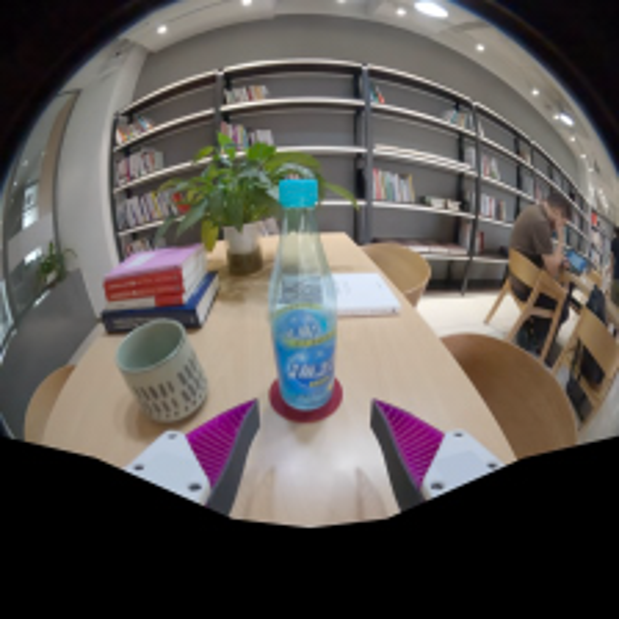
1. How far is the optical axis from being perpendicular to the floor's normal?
30 degrees
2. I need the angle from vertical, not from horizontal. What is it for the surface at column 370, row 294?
89 degrees
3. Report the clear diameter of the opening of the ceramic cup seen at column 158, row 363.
9 cm
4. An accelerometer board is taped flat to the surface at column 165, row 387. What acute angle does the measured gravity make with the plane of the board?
3 degrees
